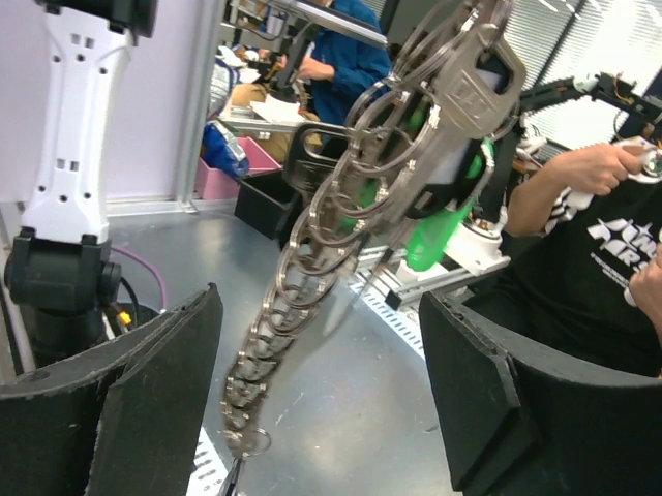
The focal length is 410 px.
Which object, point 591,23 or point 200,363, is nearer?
point 200,363

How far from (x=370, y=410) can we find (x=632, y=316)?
2.046 feet

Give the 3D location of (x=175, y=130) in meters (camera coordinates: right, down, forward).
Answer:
(-0.274, -0.210, 0.707)

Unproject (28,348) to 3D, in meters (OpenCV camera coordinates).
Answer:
(-0.319, 0.104, 0.421)

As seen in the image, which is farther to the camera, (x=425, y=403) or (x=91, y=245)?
(x=425, y=403)

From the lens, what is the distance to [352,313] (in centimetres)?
65.4

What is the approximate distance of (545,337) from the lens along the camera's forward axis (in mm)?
947

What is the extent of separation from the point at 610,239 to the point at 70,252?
894 millimetres

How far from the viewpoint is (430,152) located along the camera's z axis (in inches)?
4.06

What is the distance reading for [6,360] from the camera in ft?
1.338

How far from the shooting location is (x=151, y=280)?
0.569m

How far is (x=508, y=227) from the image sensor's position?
920mm

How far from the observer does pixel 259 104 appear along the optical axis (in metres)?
1.370

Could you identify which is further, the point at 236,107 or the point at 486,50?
the point at 236,107

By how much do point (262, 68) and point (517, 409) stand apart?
1.333 meters

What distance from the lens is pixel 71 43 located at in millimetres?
326

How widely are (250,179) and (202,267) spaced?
0.736 ft

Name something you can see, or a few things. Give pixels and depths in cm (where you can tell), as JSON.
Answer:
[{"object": "keyring", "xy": [310, 243]}, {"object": "silver key", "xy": [471, 88], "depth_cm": 9.6}, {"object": "green-headed key", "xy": [440, 222]}]
